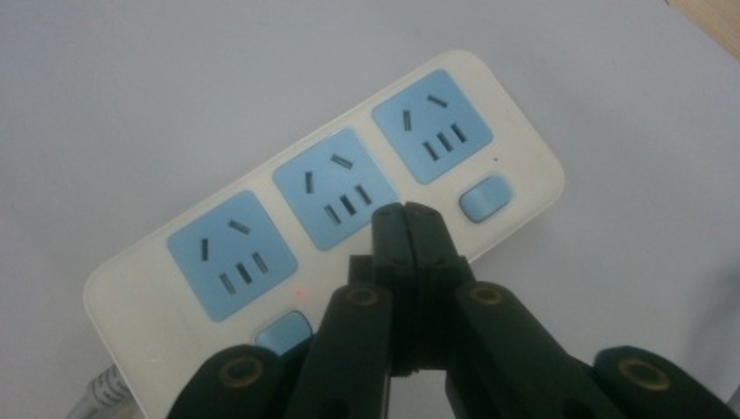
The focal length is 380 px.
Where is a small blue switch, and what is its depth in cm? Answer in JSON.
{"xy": [486, 198], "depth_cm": 13.5}
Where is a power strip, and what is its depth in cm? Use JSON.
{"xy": [224, 283], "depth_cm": 12.8}
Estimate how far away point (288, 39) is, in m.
0.175
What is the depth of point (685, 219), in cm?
16.9
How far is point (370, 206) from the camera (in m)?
0.133
